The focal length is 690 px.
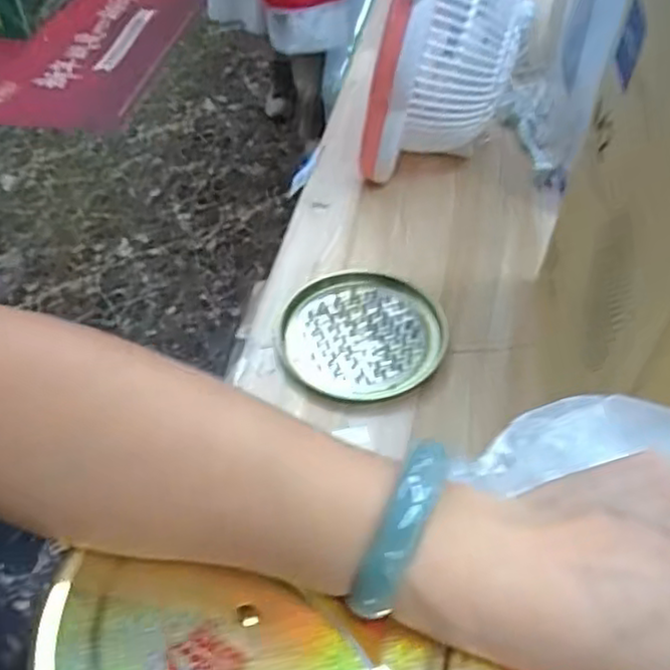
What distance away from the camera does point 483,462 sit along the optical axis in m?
0.263

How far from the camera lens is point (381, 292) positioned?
0.624 metres

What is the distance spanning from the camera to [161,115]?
8.090 feet

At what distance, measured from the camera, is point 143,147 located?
2224 millimetres

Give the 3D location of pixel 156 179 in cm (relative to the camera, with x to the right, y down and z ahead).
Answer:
(-55.3, -48.4, 218.3)

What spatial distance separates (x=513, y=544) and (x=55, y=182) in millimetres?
2213

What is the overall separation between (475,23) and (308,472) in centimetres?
53.4

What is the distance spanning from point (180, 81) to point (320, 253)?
209.7 centimetres

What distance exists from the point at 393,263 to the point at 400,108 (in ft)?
0.473

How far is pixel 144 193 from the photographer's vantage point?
2.117 m

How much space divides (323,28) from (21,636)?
60.94 inches

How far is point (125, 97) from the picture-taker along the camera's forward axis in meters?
2.521

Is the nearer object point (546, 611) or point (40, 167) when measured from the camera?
point (546, 611)

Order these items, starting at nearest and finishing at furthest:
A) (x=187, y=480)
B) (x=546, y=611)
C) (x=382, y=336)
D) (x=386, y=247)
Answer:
1. (x=546, y=611)
2. (x=187, y=480)
3. (x=382, y=336)
4. (x=386, y=247)

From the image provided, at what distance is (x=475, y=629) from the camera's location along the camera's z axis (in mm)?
214

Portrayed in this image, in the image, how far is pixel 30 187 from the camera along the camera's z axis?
214.3cm

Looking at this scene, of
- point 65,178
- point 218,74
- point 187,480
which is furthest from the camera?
point 218,74

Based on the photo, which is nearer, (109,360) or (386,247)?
(109,360)

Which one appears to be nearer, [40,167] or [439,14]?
[439,14]

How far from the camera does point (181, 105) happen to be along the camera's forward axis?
244.2cm

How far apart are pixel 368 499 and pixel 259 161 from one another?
80.70 inches

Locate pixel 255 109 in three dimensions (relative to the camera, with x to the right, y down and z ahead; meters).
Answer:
(-0.259, -0.740, 2.298)

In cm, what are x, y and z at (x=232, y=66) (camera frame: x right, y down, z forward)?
(-36.5, -96.1, 250.7)
